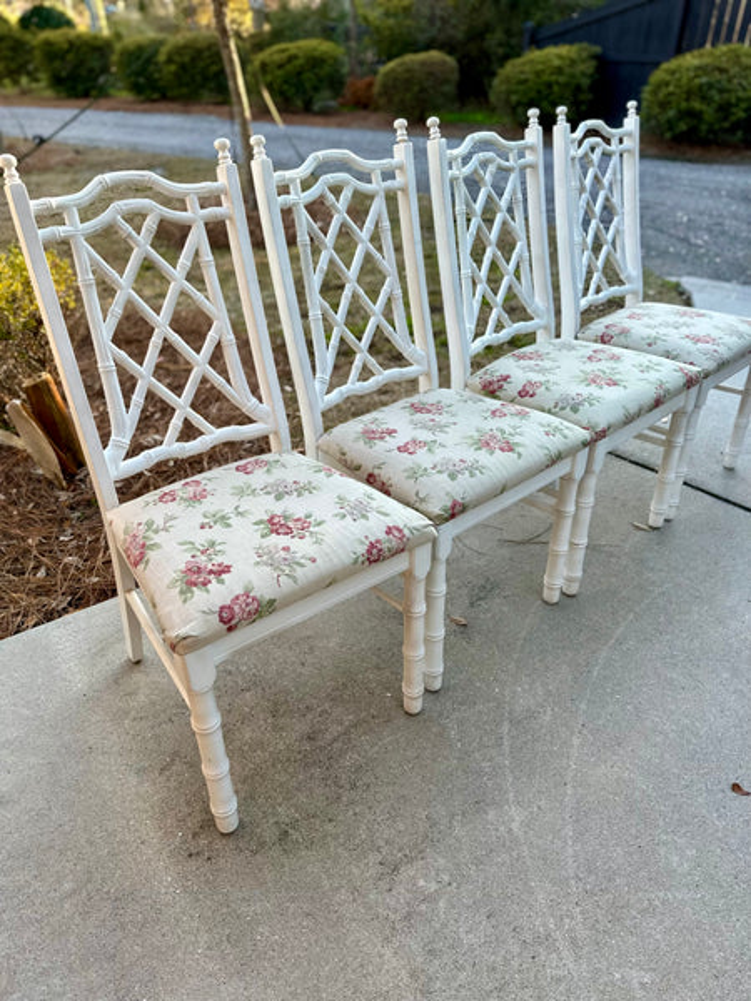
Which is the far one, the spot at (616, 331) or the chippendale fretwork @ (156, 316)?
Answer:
The spot at (616, 331).
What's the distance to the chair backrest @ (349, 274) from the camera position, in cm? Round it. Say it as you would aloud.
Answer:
One hundred eighty-three centimetres.
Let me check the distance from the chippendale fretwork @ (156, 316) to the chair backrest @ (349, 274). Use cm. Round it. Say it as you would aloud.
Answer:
Forty-three centimetres.
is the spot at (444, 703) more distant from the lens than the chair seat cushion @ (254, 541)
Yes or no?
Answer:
Yes.
